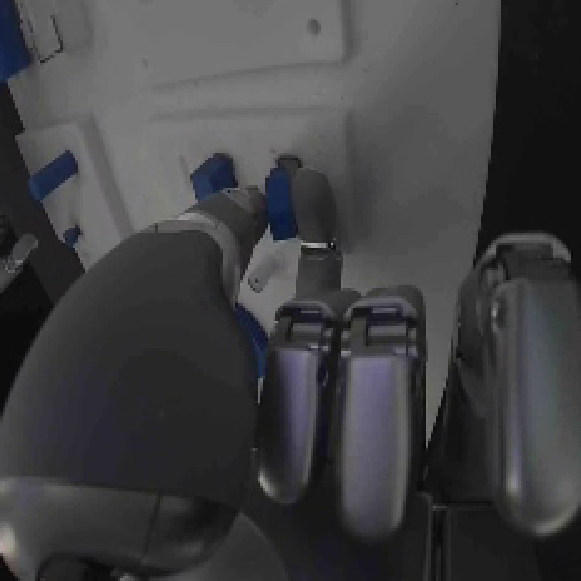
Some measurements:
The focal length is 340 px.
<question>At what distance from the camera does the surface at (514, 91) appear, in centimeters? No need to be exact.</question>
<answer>9</answer>
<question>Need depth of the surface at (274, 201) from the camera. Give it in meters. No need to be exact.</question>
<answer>0.13</answer>
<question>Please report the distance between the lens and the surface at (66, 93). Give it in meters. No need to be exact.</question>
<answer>0.19</answer>
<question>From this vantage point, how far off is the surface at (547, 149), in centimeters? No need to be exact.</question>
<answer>10</answer>
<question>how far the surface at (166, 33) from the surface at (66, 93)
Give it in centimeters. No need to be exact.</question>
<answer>13</answer>
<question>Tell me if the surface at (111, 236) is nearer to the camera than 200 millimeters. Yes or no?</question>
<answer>no</answer>
